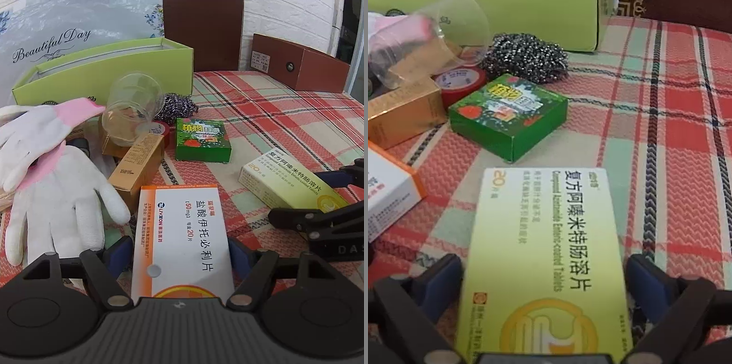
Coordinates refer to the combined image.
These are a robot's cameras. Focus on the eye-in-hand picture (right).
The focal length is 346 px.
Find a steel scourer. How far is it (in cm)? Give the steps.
Pixel: (526, 60)
Edges: (484, 54), (567, 62)
Size in pixels = √((567 - 484)² + (62 - 54)²) = 83 px
Real size ≈ 7.0 cm
Depth = focal length × real size / size in pixels = 346 × 7.0 / 83 = 29.2 cm
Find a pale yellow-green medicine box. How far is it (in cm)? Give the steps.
Pixel: (546, 262)
Edges: (466, 266), (623, 263)
Size in pixels = √((623 - 466)² + (266 - 263)²) = 157 px
Real size ≈ 6.0 cm
Depth = focal length × real size / size in pixels = 346 × 6.0 / 157 = 13.2 cm
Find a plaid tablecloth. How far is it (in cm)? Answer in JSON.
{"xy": [727, 155], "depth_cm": 21.7}
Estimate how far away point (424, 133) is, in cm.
24.5
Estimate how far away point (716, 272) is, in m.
0.155
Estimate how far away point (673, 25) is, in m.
0.381
